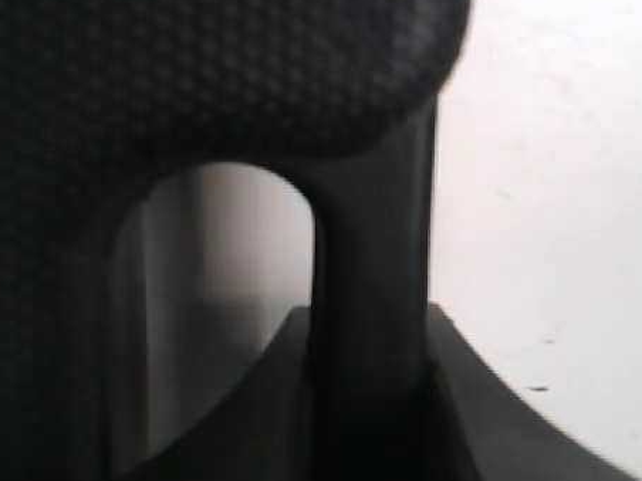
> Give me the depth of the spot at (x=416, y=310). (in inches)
4 in
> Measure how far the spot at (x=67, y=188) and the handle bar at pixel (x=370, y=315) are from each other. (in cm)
4 cm
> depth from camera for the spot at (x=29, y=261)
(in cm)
7 cm
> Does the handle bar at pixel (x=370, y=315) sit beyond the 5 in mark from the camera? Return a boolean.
False
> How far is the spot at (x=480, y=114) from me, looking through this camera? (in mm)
142 mm
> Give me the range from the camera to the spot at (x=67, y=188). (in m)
0.07 m
